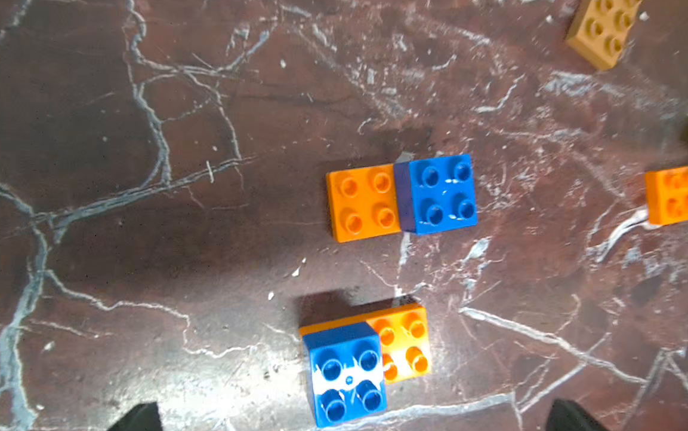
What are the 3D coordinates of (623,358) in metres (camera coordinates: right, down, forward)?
(0.178, 0.084, 0.255)

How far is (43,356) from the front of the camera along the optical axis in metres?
0.169

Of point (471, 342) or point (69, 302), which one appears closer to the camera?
point (69, 302)

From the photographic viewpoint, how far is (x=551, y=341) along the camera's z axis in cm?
23.9

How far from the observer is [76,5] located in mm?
164

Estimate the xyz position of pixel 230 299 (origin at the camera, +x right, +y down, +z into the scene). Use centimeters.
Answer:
(-5.2, 3.6, 18.8)

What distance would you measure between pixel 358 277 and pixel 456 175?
0.068m

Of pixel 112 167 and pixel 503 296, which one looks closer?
pixel 112 167

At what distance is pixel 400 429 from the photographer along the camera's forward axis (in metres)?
0.215

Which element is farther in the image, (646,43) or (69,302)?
(646,43)

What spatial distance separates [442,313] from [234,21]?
0.566 feet

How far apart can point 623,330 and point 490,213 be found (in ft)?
0.397

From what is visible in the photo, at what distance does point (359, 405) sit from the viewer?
176mm

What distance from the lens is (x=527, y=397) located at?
9.31 inches

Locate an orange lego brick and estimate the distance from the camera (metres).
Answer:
(406,342), 0.201 metres

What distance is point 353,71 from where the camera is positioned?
19.7 cm

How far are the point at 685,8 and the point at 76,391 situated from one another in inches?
15.83

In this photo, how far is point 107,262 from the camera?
6.83 inches
